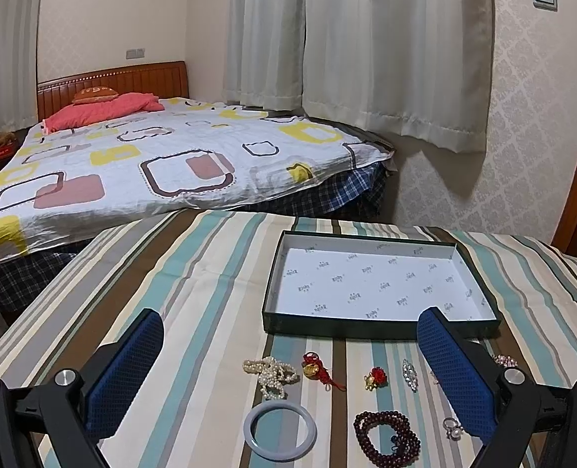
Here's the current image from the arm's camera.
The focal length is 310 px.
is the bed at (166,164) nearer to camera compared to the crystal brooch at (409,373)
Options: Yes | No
No
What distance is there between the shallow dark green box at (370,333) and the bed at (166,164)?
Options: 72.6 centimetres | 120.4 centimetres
72.6 centimetres
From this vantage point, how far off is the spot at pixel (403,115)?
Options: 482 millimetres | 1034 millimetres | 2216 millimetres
1034 millimetres
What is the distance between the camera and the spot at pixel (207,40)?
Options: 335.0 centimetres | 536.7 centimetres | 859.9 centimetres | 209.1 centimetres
209.1 centimetres
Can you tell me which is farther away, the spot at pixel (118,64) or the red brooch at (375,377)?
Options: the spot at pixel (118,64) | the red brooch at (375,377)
the spot at pixel (118,64)
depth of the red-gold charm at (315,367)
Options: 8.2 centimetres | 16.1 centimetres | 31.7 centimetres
31.7 centimetres
